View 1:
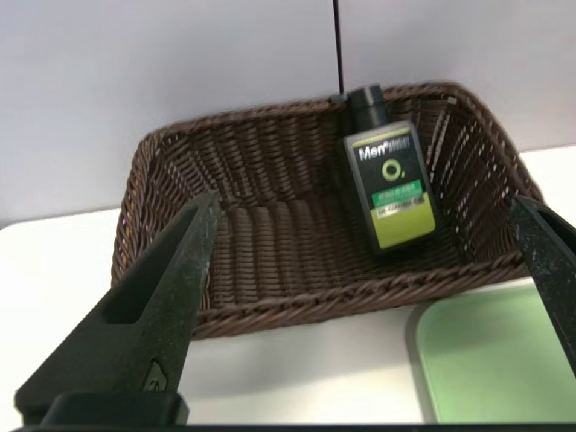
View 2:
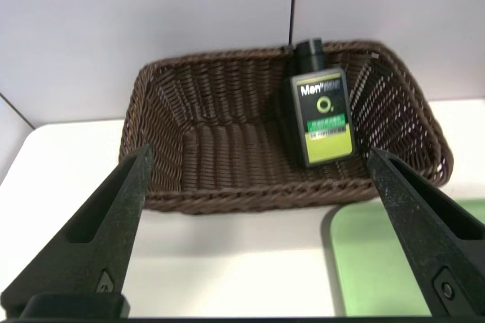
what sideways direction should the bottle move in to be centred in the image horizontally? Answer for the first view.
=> Left.
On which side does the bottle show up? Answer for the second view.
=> Right.
